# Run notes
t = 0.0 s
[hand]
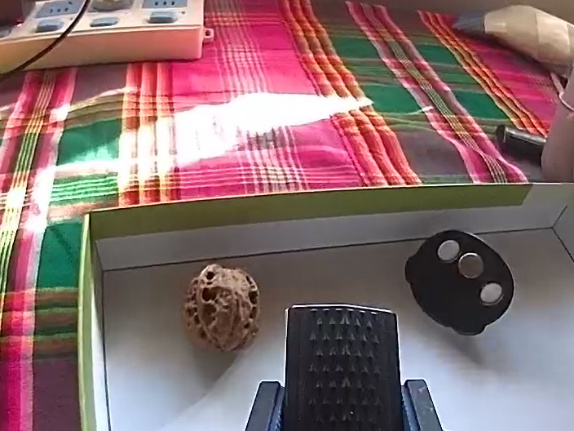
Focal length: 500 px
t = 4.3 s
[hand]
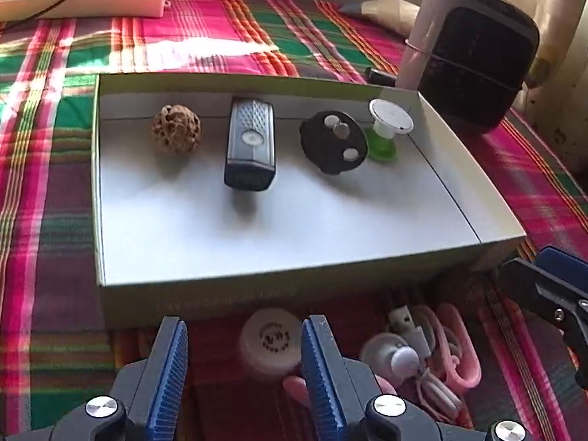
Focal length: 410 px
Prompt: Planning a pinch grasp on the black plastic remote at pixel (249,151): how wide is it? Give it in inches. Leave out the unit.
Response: 1.1

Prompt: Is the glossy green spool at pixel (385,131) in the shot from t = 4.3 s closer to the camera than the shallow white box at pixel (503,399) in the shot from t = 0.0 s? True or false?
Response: False

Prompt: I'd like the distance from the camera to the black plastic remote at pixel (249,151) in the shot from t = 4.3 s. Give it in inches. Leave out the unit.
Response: 8.6

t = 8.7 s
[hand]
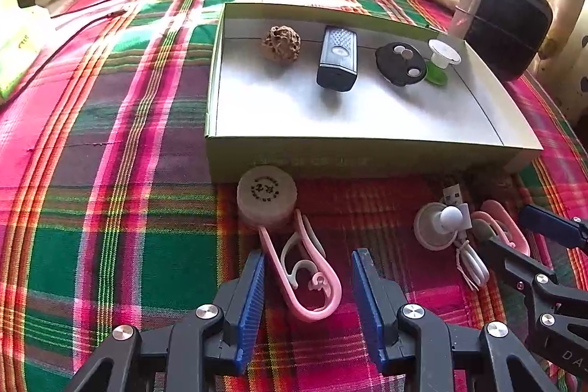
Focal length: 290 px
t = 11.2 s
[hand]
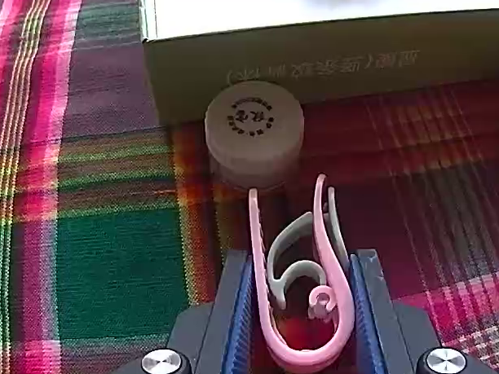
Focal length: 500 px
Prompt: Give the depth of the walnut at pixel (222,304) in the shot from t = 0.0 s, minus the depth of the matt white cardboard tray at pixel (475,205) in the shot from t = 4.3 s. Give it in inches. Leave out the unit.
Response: -3.3

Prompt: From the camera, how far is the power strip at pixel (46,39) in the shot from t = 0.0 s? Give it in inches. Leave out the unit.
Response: 10.7

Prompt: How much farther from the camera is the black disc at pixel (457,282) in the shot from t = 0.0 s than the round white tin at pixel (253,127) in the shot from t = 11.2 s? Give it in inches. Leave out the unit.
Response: 2.8

